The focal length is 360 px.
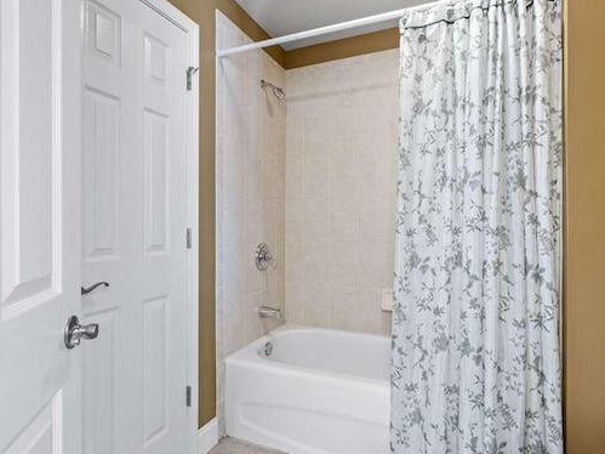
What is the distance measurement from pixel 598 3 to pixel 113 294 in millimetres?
2038

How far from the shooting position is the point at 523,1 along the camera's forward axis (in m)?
1.41

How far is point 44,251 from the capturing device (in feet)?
2.47

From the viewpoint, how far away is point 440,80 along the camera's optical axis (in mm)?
1555

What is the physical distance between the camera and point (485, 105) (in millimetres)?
1477

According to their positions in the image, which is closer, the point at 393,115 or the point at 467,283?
the point at 467,283

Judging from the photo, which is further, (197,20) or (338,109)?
(338,109)

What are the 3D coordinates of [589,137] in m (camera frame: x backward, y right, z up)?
(-1.24, 0.98, 0.30)

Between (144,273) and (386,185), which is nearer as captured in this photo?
(144,273)

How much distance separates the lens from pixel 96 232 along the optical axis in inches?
54.2

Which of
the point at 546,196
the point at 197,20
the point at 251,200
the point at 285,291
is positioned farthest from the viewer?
the point at 285,291

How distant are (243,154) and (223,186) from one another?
0.98ft

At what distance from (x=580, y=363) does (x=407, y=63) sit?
136cm

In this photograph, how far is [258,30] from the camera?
2.44m

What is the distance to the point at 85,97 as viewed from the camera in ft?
4.34

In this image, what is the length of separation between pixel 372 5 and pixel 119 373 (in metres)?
2.41

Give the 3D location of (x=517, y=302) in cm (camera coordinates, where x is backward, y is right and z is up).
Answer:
(-140, 83, -29)

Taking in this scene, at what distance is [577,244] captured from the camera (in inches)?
49.3

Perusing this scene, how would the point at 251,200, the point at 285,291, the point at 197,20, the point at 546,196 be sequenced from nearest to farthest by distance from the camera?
the point at 546,196 < the point at 197,20 < the point at 251,200 < the point at 285,291

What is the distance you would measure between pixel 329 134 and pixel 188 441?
2.08m

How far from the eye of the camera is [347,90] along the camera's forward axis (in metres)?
2.58

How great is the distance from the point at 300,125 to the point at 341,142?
1.18ft

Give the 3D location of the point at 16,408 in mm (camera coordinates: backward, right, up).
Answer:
(-640, -501, -317)
